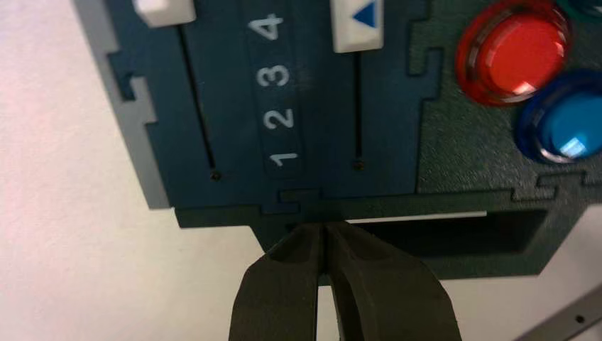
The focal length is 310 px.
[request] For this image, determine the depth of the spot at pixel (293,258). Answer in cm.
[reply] 9.0 centimeters
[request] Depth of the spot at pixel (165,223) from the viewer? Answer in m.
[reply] 0.238 meters
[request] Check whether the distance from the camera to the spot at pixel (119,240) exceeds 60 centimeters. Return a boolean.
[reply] false
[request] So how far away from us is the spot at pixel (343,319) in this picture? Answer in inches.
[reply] 4.2 inches
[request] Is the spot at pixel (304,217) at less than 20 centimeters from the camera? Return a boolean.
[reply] true
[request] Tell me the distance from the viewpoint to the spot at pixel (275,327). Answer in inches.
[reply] 2.7 inches
